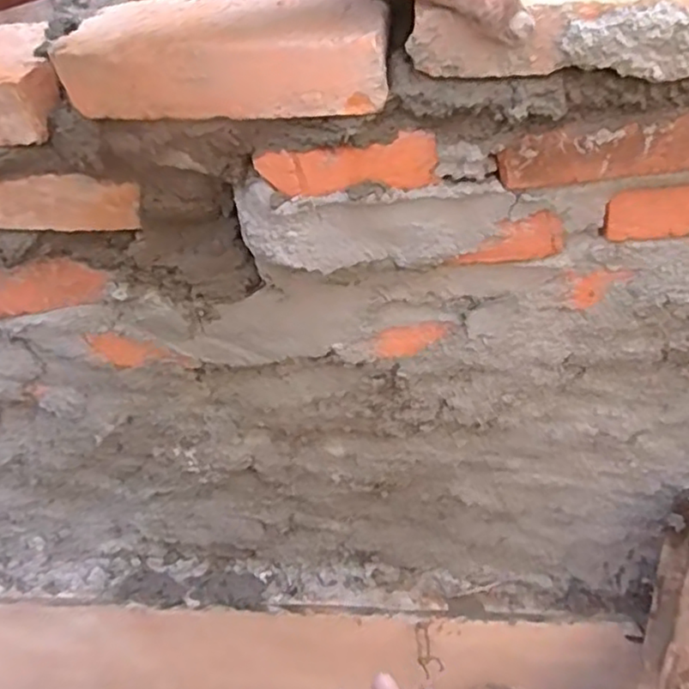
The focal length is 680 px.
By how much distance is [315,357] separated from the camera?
526mm

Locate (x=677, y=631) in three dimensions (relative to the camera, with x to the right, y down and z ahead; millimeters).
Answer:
(295, 253, 605)

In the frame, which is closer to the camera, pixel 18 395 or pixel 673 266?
pixel 673 266

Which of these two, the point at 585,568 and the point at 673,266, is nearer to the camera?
the point at 673,266

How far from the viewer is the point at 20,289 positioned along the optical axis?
502 millimetres

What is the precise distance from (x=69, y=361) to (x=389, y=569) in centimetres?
41.7

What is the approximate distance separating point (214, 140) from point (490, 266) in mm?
197

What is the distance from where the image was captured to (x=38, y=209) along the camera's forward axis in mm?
449

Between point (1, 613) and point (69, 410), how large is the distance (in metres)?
0.335

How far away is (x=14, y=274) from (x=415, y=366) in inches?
11.88

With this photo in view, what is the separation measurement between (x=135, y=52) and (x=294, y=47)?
89 millimetres

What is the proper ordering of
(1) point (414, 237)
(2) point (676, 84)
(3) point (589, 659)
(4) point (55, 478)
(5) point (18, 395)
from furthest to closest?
(3) point (589, 659)
(4) point (55, 478)
(5) point (18, 395)
(1) point (414, 237)
(2) point (676, 84)

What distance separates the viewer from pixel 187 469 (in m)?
0.656

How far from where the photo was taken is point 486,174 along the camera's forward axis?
1.308 feet

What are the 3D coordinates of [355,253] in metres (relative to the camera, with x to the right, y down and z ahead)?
(0.008, -0.060, 0.440)

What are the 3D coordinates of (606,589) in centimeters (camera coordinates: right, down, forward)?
(28.9, 26.9, 75.5)

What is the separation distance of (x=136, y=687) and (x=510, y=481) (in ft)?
1.969

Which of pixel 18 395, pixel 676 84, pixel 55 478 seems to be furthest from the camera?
pixel 55 478

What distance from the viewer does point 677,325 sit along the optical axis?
1.571 feet

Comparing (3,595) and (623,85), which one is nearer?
(623,85)

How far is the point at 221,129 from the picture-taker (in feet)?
1.263

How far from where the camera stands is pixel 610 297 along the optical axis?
46.4cm

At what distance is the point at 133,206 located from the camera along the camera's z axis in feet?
1.451
